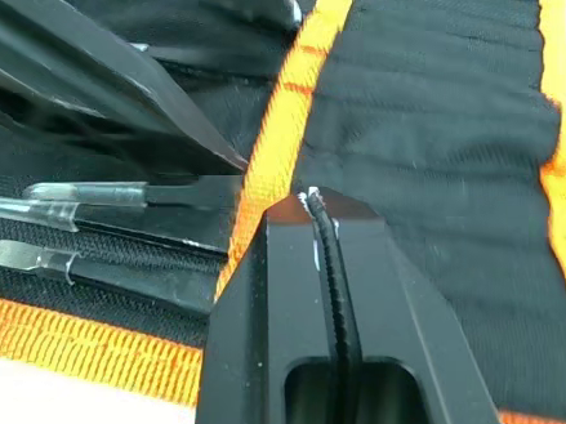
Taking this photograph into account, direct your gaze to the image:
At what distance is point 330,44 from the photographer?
0.14 meters

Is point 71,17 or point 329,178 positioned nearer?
point 71,17

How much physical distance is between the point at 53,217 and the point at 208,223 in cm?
3.4

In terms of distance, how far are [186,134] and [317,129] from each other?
41mm

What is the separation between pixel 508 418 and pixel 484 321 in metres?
0.02

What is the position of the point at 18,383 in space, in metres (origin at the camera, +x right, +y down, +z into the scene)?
(-0.051, 0.033, 0.097)

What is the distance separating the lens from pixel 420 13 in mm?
170

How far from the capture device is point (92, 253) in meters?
0.11

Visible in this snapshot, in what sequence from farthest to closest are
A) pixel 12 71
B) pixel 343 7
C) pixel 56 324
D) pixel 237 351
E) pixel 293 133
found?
1. pixel 343 7
2. pixel 293 133
3. pixel 56 324
4. pixel 12 71
5. pixel 237 351

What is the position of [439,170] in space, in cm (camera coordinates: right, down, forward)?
(3.7, -1.0, 12.1)

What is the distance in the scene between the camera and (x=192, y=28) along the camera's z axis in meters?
0.15

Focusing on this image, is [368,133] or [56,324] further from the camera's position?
[368,133]

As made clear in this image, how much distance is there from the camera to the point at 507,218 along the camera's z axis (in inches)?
4.50

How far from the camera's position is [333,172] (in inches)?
4.78

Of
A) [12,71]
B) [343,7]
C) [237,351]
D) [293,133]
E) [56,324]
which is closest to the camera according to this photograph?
[237,351]

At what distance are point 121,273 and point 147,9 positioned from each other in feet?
0.30

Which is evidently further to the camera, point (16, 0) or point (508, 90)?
point (508, 90)

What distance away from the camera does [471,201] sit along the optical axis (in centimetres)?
11.7

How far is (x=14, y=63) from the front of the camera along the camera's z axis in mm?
81

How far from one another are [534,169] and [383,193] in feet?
0.12

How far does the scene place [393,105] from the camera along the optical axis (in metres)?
0.13

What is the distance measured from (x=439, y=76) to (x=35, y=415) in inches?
4.89

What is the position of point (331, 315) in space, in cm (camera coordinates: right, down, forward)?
(0.6, 1.2, 6.3)
